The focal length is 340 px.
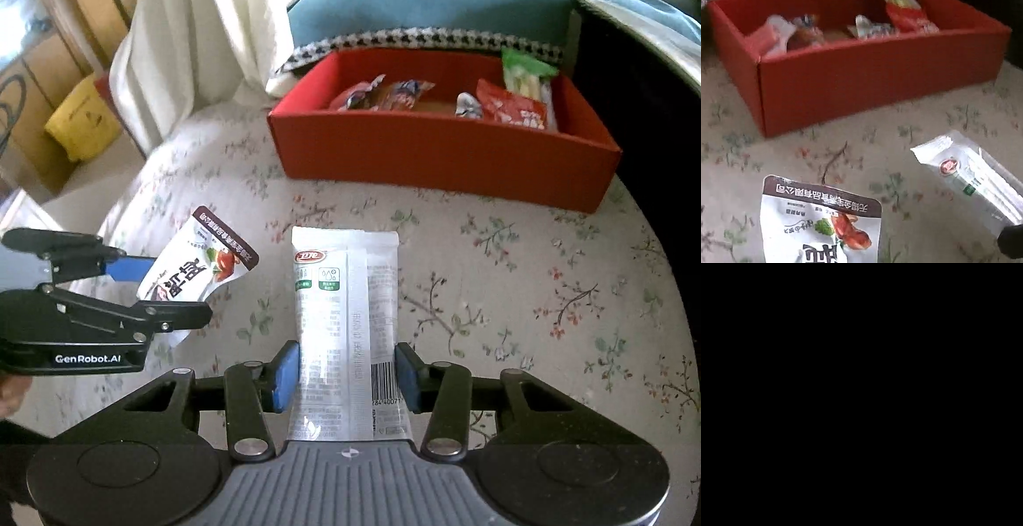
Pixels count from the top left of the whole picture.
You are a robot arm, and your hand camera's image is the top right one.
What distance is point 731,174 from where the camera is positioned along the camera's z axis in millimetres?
230

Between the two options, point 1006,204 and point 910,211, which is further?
point 910,211

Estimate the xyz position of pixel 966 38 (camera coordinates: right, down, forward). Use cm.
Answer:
(10.2, -9.3, 30.7)

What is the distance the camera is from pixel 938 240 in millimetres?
214

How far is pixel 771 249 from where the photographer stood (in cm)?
14.2

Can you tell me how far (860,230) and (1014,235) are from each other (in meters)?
0.082

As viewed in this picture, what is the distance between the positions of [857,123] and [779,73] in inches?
3.34

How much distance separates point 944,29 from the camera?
0.427 meters

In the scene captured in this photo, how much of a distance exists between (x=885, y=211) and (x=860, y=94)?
0.340ft

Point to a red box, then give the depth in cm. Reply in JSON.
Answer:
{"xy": [868, 77], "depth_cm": 27.3}

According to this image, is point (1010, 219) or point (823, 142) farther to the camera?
point (823, 142)

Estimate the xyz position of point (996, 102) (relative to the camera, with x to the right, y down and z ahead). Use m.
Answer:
(0.149, -0.037, 0.350)

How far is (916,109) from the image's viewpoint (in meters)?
0.314

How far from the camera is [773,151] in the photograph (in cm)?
25.1

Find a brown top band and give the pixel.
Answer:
(821,194)

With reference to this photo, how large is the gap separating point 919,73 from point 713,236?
0.220m

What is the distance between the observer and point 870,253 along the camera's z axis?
0.497 ft

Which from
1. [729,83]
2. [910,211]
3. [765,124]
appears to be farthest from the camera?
[729,83]

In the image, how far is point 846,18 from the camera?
1.372ft
